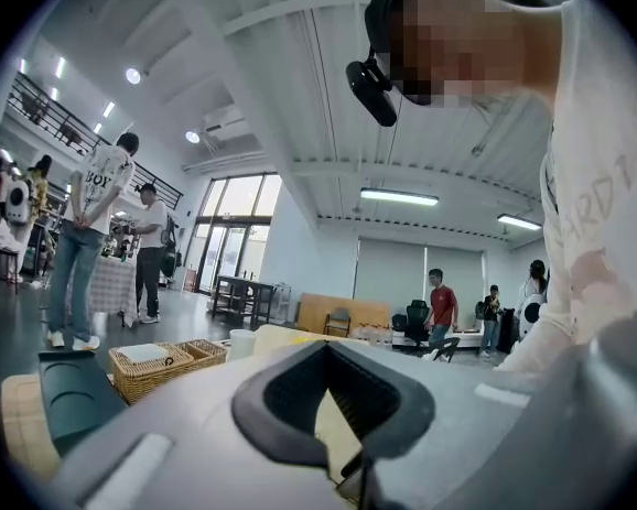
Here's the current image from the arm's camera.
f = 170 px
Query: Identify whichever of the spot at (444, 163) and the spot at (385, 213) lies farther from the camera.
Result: spot at (385, 213)
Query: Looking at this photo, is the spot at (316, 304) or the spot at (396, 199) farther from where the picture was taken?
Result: spot at (316, 304)
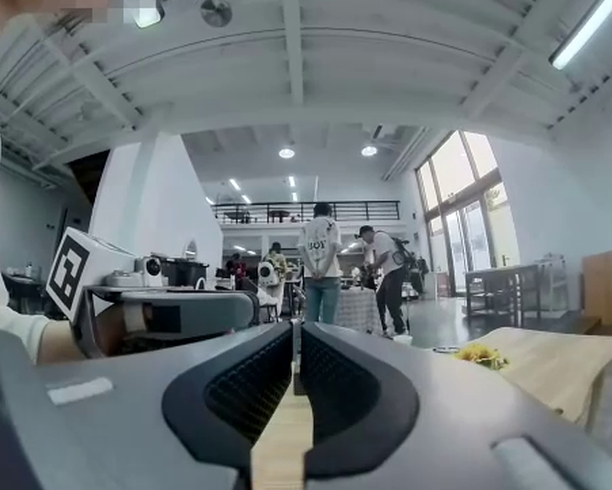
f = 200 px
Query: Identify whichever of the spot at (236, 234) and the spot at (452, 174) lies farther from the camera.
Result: spot at (236, 234)
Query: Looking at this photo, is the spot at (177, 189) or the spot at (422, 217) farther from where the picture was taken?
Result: spot at (422, 217)
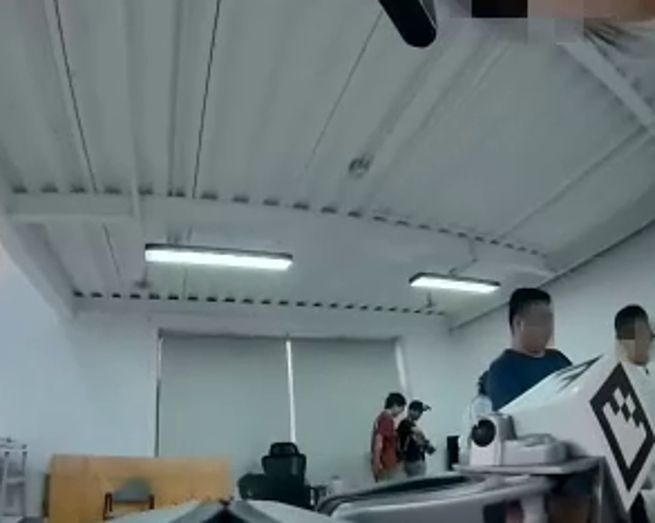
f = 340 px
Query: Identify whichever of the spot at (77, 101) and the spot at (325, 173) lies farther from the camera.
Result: spot at (325, 173)
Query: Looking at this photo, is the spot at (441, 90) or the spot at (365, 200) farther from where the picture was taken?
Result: spot at (365, 200)
